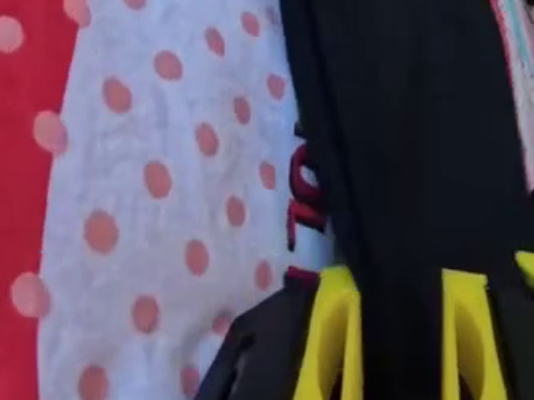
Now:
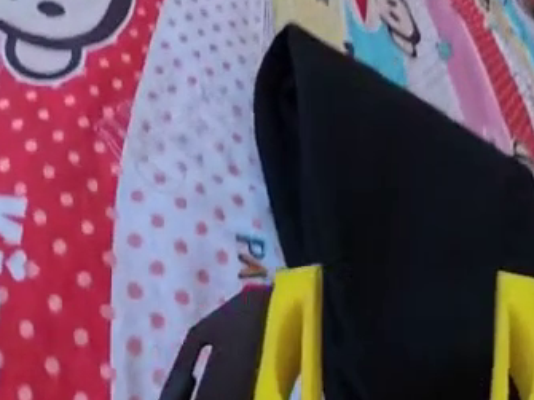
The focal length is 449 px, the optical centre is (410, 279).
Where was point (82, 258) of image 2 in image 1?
out of view
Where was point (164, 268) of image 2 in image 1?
[183, 62]
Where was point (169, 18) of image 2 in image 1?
out of view
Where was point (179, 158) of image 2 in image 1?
out of view
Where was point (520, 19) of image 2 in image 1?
out of view
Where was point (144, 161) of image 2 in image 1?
out of view
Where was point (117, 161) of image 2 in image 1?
out of view
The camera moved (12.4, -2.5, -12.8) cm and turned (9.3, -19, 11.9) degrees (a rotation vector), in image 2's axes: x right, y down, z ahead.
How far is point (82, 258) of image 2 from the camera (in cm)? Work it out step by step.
Match in image 1: out of view, so can't triangulate
Depth by eye ≈ 22.6 cm
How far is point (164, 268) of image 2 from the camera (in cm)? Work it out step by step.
Match in image 1: (183, 62)
Lens distortion: too large to triangulate
Depth by eye ≈ 26.5 cm
